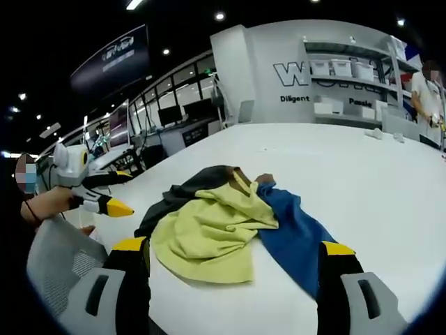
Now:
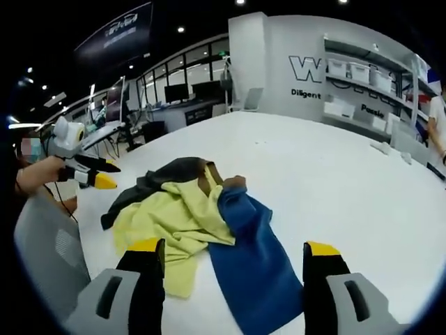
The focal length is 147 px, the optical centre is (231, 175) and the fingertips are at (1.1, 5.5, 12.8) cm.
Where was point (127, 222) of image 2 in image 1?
[168, 230]
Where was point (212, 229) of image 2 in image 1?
[260, 217]
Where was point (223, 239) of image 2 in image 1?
[269, 223]
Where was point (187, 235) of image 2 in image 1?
[238, 226]
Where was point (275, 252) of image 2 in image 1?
[313, 227]
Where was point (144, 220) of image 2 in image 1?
[189, 224]
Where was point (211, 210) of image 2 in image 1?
[257, 200]
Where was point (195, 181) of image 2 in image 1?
[227, 185]
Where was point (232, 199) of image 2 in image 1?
[268, 191]
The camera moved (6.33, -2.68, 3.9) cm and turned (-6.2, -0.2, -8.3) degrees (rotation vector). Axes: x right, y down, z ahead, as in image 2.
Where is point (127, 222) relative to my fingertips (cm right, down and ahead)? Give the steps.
Match in image 1: (168, 230)
Lens distortion: too large to triangulate
Estimated depth ≈ 21.4 cm
Right of the camera ≈ -19.4 cm
Down from the camera ≈ 8.7 cm
From the fingertips = (right, down, depth) - fingertips = (-19.4, 8.7, 21.4) - (1.1, 5.5, 12.8) = (-20.5, 3.2, 8.6) cm
Is that point where the fingertips would close? no
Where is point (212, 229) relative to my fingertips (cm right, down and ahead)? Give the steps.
Match in image 1: (260, 217)
Lens distortion: small
Corrected for the turn = (260, 217) rotated by (6.2, 0.2, 8.3) degrees = (255, 204)
Parallax in x = 255 - 212 = 43 px
Pixels from centre = 255 - 231 = 24 px
Depth = (focal length · move right - pixels from centre · move ahead) / parallax = (147 · 6.33 - 24 · 3.9) / 43 = (930.51 - 93.6) / 43 = 836.91 / 43 = 19.5 cm
Right of the camera ≈ -2.6 cm
Down from the camera ≈ 7.6 cm
From the fingertips = (right, down, depth) - fingertips = (-2.6, 7.6, 19.5) - (1.1, 5.5, 12.8) = (-3.7, 2.1, 6.7) cm
Is that point where the fingertips would close? no
